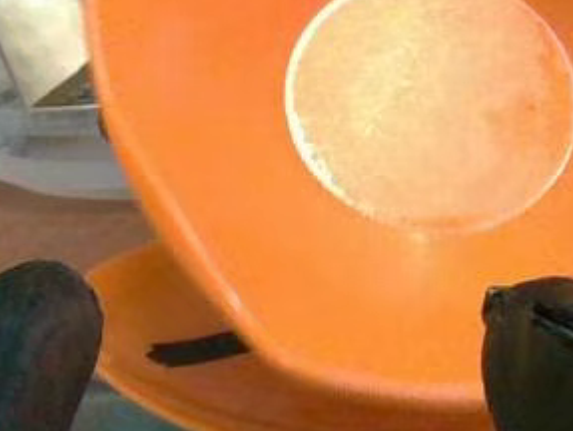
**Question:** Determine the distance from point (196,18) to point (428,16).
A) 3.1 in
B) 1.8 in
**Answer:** A

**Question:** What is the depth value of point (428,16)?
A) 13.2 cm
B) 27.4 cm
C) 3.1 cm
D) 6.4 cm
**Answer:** B

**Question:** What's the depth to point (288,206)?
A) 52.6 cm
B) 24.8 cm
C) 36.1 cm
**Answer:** B

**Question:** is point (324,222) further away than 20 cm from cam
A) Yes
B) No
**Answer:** A

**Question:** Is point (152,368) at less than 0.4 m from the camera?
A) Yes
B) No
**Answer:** A

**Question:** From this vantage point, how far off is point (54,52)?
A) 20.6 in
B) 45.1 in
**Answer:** A

